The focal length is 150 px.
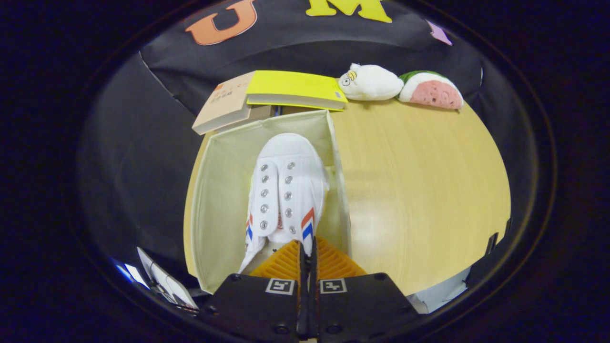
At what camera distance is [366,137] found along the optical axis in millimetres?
341

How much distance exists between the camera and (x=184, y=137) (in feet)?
1.772

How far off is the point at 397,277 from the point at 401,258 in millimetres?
45

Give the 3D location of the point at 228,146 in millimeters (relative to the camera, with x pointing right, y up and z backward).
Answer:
(-132, 55, -221)

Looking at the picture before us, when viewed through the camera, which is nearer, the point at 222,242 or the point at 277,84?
the point at 222,242

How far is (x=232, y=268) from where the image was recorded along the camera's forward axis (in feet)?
0.607

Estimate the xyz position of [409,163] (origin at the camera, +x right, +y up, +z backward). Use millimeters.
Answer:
(225, 31, -292)

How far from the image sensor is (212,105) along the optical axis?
32.1 cm

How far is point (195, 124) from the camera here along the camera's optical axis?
0.302m

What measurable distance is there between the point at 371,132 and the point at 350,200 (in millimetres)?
202

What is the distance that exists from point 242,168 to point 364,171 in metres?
0.245

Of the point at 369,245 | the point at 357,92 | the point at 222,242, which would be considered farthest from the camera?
the point at 357,92

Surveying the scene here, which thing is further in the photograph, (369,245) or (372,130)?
(372,130)

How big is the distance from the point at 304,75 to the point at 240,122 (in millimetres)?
260

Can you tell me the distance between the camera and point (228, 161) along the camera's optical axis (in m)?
0.238

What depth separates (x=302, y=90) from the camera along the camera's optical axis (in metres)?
0.327

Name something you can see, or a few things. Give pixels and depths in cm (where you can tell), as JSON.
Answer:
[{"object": "white canvas shoe", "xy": [286, 190]}, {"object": "storage box", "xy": [219, 190], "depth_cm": 21.1}, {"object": "table", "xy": [419, 190], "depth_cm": 26.0}]

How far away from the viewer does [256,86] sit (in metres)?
0.297
